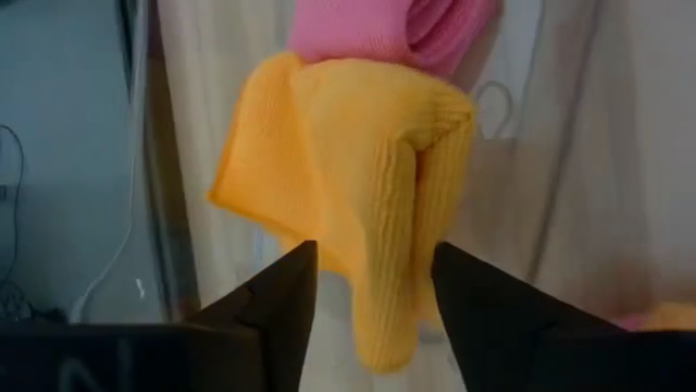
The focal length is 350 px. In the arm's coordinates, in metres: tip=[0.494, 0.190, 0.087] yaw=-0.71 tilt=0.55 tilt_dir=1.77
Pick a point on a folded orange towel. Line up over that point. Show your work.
Folded orange towel: at (358, 152)
Where the gripper would land: (390, 257)
Error right in the image ≈ -0.009 m
Error up in the image ≈ 0.034 m
Image right, in the arm's axes = (cos(yaw), sin(yaw)) = (cos(-0.71), sin(-0.71)) = (0.758, -0.652)
Image up, in the arm's axes = (-sin(yaw), cos(yaw)) = (0.652, 0.758)
Move = error right * image right + error up * image up = -0.009 * (0.758, -0.652) + 0.034 * (0.652, 0.758) = (0.015, 0.032) m
Goal = tip + move = (0.494, 0.190) + (0.015, 0.032) = (0.509, 0.222) m
Distance to move = sqrt(0.015^2 + 0.032^2) = 0.035 m
Lined up before the move (within 0.02 m)? 0.035 >= 0.02, so no
